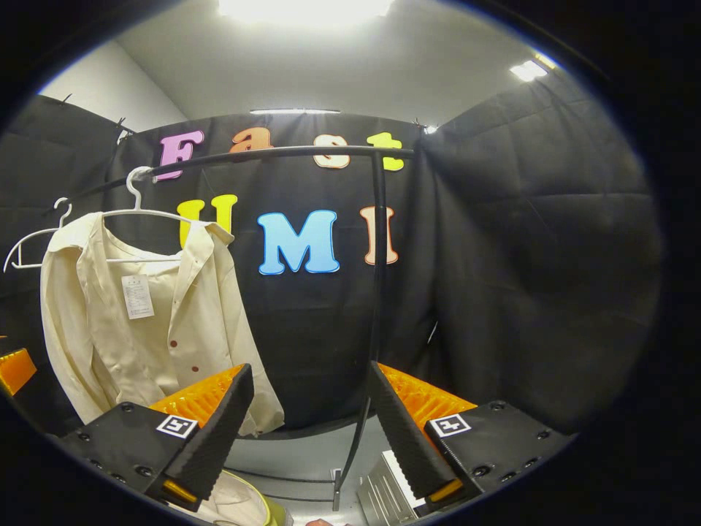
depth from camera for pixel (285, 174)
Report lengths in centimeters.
102.2 centimeters.
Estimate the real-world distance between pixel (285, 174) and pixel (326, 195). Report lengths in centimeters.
23.5 centimeters.
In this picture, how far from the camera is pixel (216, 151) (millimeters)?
914 millimeters.
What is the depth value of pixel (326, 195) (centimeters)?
108.3 centimeters.
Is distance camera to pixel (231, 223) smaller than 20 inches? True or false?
False.
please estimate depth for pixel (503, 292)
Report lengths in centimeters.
74.8 centimeters.
